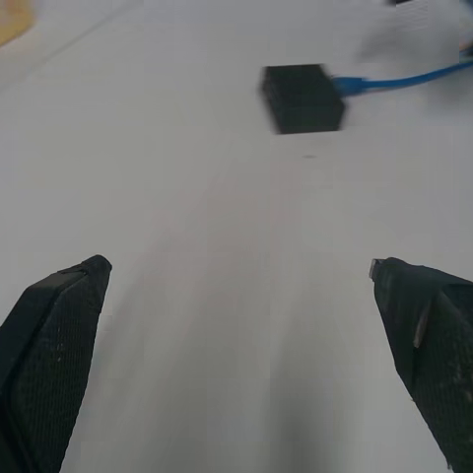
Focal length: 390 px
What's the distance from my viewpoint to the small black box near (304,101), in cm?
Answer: 24.7 cm
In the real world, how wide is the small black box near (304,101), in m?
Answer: 0.048 m
